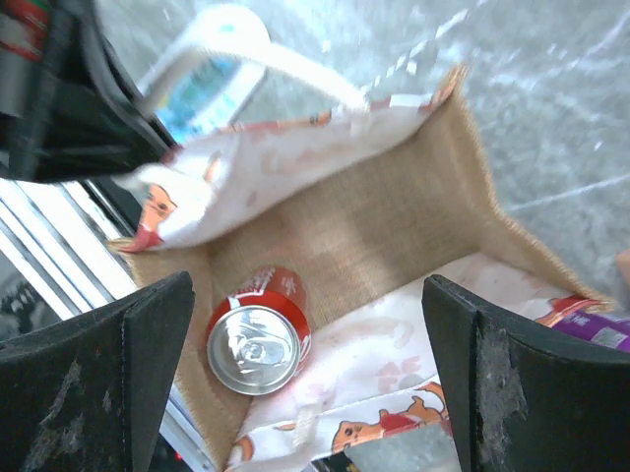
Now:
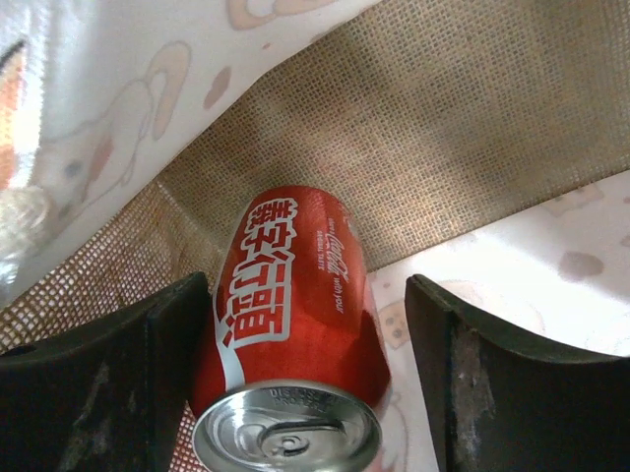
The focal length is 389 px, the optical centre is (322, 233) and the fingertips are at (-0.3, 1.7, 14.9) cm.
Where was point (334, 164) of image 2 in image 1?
[303, 257]
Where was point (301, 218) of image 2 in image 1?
[276, 272]
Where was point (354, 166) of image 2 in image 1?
[314, 258]
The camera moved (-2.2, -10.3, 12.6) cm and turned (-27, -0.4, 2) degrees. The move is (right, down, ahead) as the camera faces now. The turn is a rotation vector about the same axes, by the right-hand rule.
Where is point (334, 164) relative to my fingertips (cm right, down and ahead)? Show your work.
Same point in image 1: (303, 257)
Lens distortion: small
Without the rotation = (303, 257) rotated by (27, 0.4, -2) degrees = (302, 65)
Parallax in y = 65 - 164 = -99 px
Pixels from centre = 65 - 233 = -168 px
Depth = (focal length × move down - pixels from centre × move ahead) / parallax = (389 × (-10.3) - (-168) × 12.6) / (-99) = (-4006.7 - (-2116.8)) / (-99) = -1889.9 / (-99) = 19.1 cm
Right of the camera = (x - centre x) × depth / focal length = (334 - 322) × 19.1 / 389 = 0.6 cm
Down from the camera = (y - centre y) × depth / focal length = (164 - 233) × 19.1 / 389 = -3.4 cm
From the fingertips = (right, down, depth) - fingertips = (0.6, -3.4, 19.1) - (-0.3, 1.7, 14.9) = (0.9, -5.1, 4.2) cm
Is that point where the fingertips would close? no
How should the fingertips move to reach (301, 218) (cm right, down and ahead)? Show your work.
Same point in image 1: (276, 272)
Lens distortion: small
Without the rotation = (276, 272) rotated by (27, 0.4, -2) degrees = (274, 83)
Parallax in y = 83 - 218 = -135 px
Pixels from centre = 83 - 233 = -150 px
Depth = (focal length × move down - pixels from centre × move ahead) / parallax = (389 × (-10.3) - (-150) × 12.6) / (-135) = (-4006.7 - (-1890)) / (-135) = -2116.7 / (-135) = 15.7 cm
Right of the camera = (x - centre x) × depth / focal length = (301 - 322) × 15.7 / 389 = -0.8 cm
Down from the camera = (y - centre y) × depth / focal length = (218 - 233) × 15.7 / 389 = -0.6 cm
From the fingertips = (right, down, depth) - fingertips = (-0.8, -0.6, 15.7) - (-0.3, 1.7, 14.9) = (-0.5, -2.3, 0.8) cm
Is that point where the fingertips would close? no
